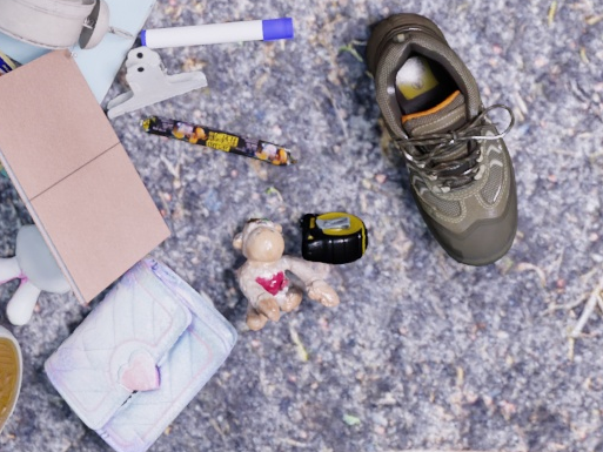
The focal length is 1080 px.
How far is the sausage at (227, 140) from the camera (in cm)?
102.1
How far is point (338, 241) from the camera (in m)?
0.97
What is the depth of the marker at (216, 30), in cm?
101.6
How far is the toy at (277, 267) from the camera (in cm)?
100.0
